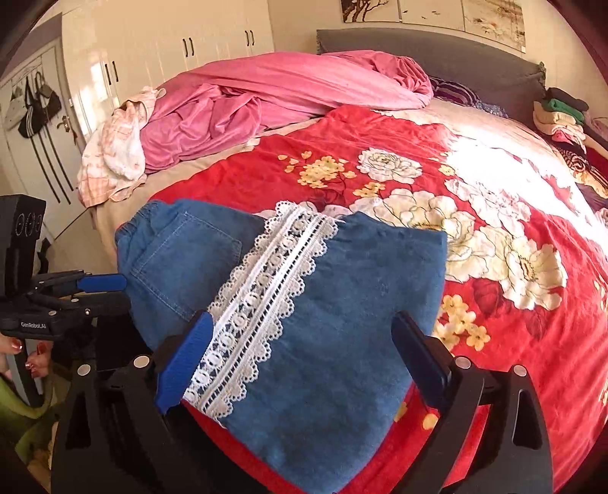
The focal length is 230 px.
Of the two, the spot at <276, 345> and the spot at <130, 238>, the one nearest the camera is the spot at <276, 345>.
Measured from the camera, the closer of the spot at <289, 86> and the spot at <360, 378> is the spot at <360, 378>.
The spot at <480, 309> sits 0.16 m from the camera.
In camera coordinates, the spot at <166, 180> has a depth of 0.46 m.
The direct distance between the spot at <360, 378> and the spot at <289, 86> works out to 0.75 m.
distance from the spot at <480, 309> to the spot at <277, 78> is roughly 0.75 m
